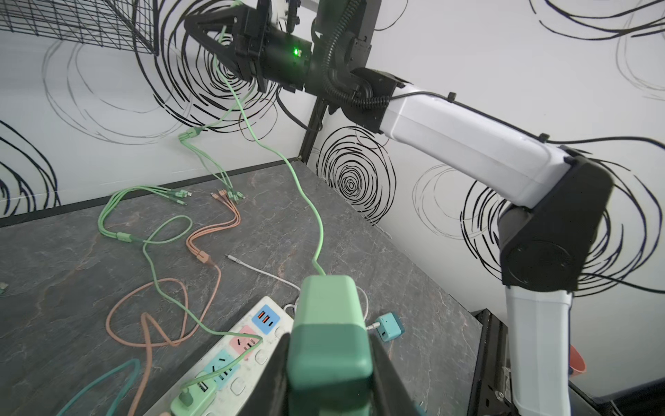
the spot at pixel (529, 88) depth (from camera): 18.5 in
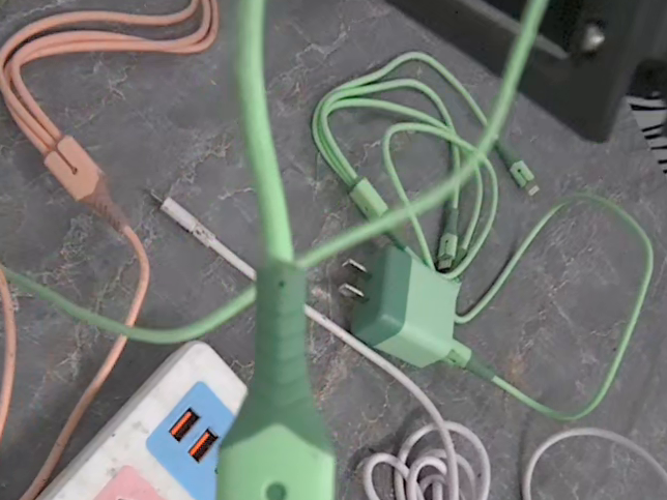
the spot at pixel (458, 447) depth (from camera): 14.2 in
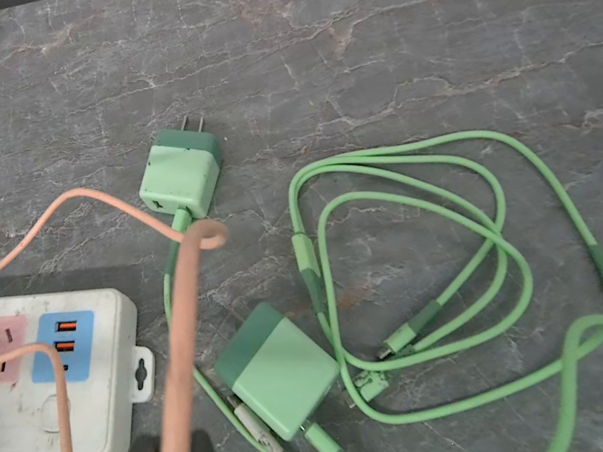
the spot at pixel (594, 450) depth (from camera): 9.6 in
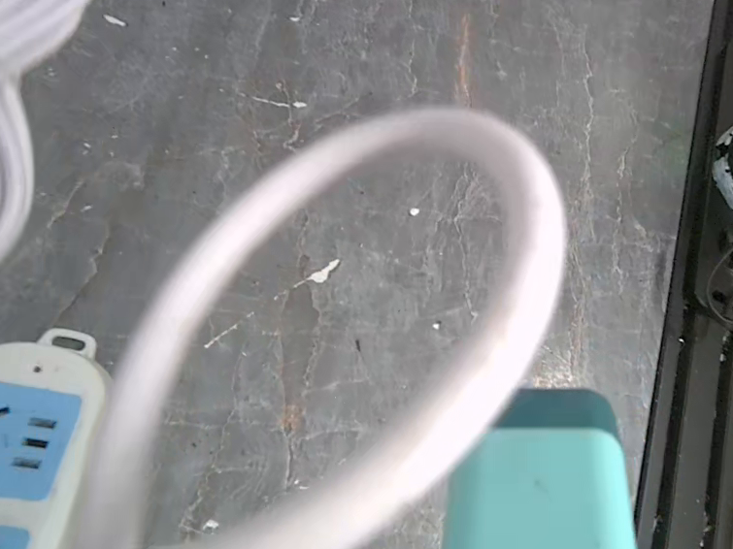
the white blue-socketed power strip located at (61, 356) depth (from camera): 11.0 in
